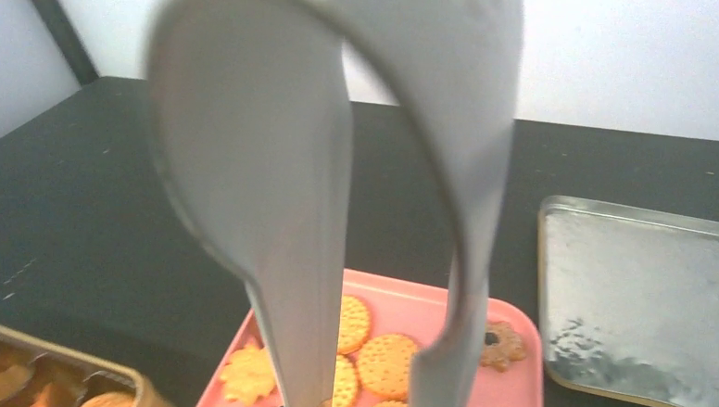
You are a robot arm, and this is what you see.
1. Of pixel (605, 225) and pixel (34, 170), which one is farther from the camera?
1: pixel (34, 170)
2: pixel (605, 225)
1: pixel (34, 170)
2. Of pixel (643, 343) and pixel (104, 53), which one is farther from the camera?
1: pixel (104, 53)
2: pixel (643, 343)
1: pixel (104, 53)
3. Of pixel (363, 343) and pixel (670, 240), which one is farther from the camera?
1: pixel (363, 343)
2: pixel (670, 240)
2: pixel (670, 240)
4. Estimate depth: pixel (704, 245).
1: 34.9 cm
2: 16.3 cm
1: 34.9 cm
